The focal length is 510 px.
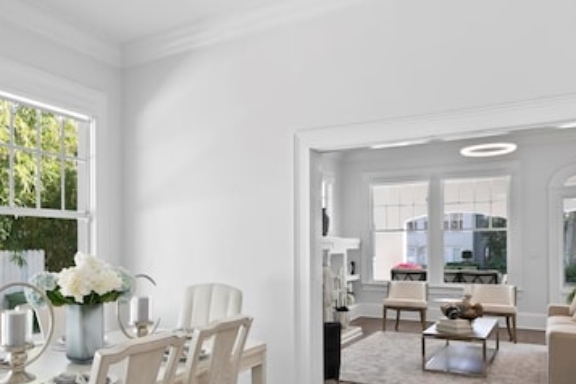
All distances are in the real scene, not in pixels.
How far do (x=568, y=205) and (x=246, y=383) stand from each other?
6.54 meters

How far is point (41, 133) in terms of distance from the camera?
4.08m

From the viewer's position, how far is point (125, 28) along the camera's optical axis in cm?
439

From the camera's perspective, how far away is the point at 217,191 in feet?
13.9

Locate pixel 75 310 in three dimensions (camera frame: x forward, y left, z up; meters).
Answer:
(2.39, 1.05, -0.58)

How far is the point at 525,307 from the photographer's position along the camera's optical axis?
8.32 meters

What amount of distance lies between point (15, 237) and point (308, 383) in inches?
98.4

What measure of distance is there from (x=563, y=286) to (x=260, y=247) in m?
6.17

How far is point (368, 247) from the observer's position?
9523 millimetres

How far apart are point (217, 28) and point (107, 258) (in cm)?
221

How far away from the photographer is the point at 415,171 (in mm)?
9230

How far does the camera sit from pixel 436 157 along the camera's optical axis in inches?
357

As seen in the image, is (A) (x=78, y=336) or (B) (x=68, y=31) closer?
(A) (x=78, y=336)

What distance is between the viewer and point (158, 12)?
4.14m

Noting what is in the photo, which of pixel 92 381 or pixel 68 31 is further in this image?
pixel 68 31

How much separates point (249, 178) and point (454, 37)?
5.64 feet

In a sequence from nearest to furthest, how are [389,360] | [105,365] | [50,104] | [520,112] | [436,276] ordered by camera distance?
1. [105,365]
2. [520,112]
3. [50,104]
4. [389,360]
5. [436,276]

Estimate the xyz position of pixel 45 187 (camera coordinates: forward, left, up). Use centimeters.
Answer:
(409, 201, 3)

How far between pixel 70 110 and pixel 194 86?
107 centimetres

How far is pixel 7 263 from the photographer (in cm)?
369

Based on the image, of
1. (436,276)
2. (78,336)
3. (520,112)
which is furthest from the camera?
(436,276)

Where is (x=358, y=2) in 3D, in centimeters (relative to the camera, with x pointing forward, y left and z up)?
(384, -48, 133)

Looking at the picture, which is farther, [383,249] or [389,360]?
[383,249]
